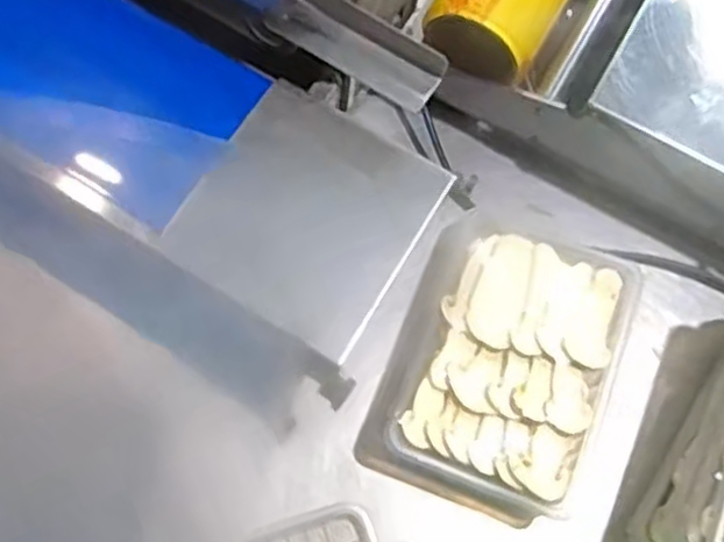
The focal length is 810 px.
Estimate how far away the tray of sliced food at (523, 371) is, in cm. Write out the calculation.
Edge pixels: (557, 247), (472, 477)
Real size ≈ 18.7 cm
Apparent size = √((557 - 472)² + (477 - 247)²) = 245 px
Depth = focal length × real size / apparent size = 810 × 18.7 / 245 = 61.8 cm
